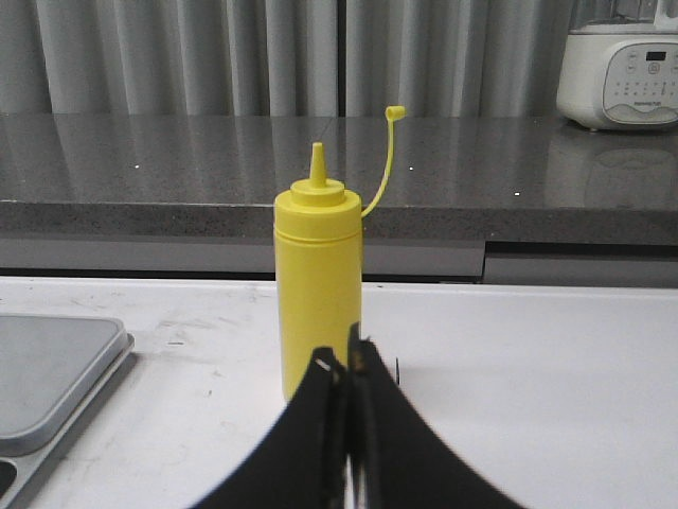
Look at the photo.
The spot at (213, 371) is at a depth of 45.1 cm.
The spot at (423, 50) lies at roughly 101.9 cm from the camera.
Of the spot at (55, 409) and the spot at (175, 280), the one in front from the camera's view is the spot at (55, 409).
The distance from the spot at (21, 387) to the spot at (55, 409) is 4.2 cm.
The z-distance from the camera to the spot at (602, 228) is 54.4 cm.
